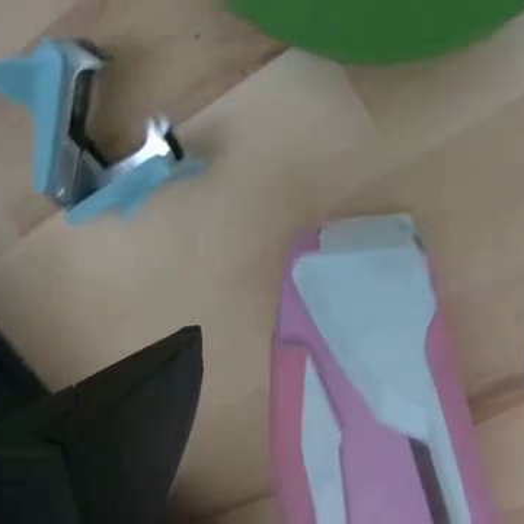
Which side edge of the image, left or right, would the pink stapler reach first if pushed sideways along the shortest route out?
Right.
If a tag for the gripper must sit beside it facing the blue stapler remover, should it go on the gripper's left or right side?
Left.
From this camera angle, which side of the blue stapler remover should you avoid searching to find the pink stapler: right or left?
Left.
